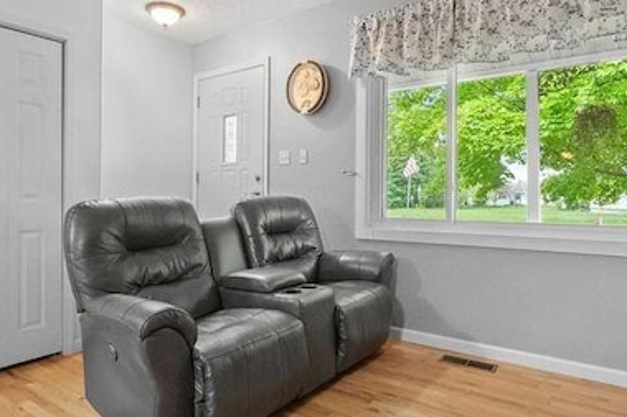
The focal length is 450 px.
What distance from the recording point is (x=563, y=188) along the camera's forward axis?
8.78 feet

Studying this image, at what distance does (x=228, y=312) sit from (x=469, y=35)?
2.16 m

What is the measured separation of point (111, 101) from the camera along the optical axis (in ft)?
12.7

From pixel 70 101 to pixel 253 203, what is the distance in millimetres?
1334

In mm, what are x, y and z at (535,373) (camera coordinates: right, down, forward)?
(1274, 943, 2605)

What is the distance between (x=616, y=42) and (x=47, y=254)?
139 inches

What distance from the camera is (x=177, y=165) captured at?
439 centimetres

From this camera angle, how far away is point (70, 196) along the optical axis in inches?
112

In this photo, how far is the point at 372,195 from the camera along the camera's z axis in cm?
335

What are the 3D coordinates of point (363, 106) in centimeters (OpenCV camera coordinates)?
(37, -77, 331)

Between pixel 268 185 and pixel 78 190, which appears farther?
pixel 268 185

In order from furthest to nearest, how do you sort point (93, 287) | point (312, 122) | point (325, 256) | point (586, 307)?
1. point (312, 122)
2. point (325, 256)
3. point (586, 307)
4. point (93, 287)

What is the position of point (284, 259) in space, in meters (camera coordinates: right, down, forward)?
(-0.18, 0.32, 2.86)

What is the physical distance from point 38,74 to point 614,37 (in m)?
3.30

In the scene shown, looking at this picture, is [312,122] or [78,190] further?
[312,122]

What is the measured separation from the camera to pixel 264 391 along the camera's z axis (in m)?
1.83

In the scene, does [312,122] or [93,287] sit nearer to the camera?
[93,287]

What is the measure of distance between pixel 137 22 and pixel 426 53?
2627 mm

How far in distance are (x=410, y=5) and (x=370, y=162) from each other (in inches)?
43.6

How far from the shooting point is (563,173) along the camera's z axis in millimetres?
2672

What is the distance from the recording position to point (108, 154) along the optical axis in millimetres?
3858

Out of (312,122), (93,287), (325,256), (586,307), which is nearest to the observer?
(93,287)

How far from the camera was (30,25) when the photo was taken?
8.54 feet
